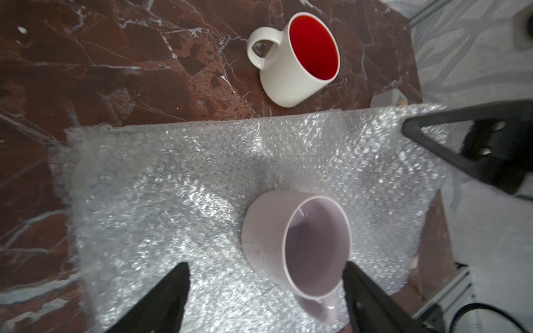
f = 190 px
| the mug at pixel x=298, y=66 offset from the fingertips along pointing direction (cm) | 17.7 |
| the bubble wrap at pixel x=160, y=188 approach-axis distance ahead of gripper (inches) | 4.2 |
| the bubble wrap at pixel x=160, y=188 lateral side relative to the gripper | left |
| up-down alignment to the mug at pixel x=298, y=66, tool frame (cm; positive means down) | -8.6 |
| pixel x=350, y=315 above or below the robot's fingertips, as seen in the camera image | below |
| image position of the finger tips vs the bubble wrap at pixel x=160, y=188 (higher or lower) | lower |
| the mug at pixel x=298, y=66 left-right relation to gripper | right |
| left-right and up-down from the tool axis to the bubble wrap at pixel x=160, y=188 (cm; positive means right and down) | -11.3, 2.3 |
